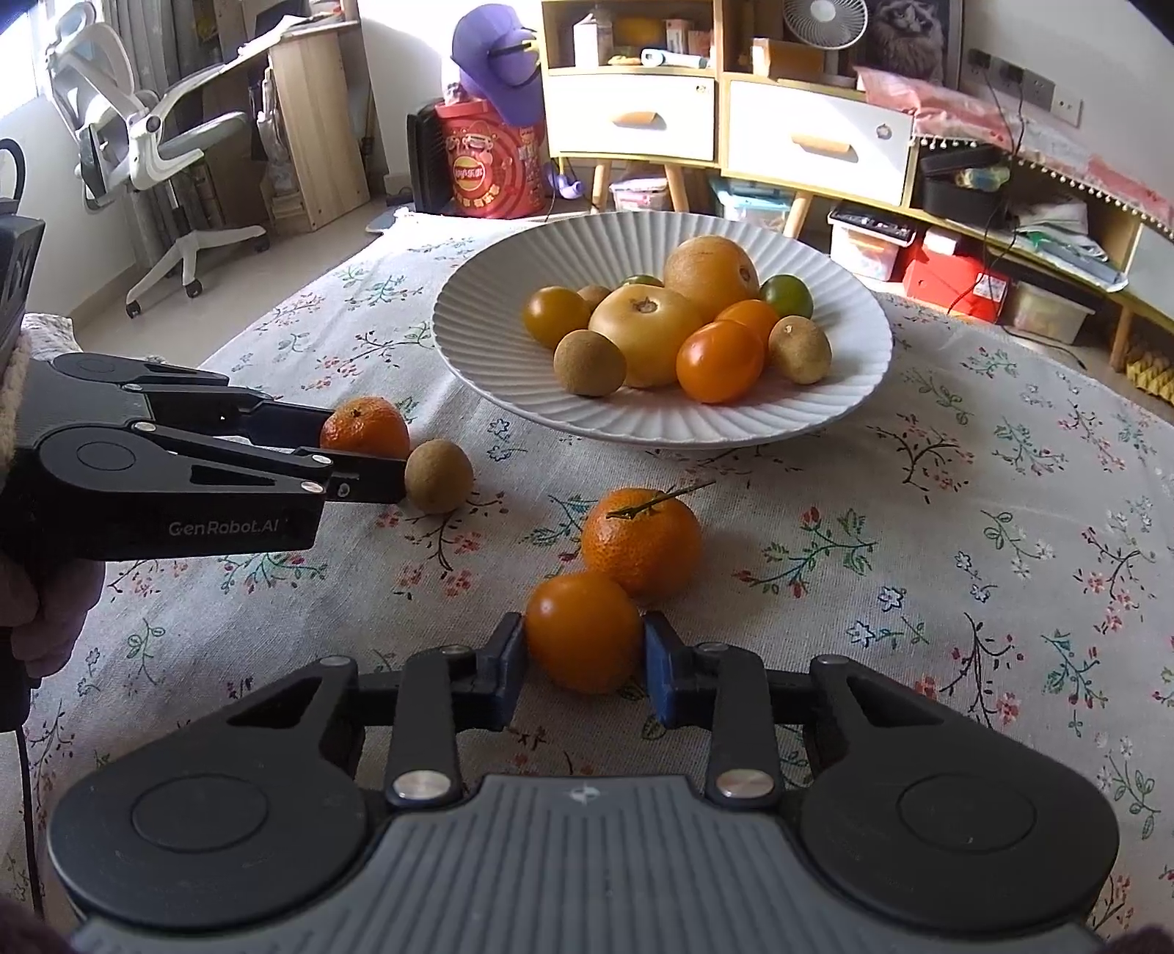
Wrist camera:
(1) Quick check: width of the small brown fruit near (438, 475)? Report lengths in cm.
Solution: 2.5 cm
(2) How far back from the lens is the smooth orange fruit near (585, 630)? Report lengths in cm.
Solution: 13.9 cm
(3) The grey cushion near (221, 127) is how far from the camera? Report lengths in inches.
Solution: 42.8 in
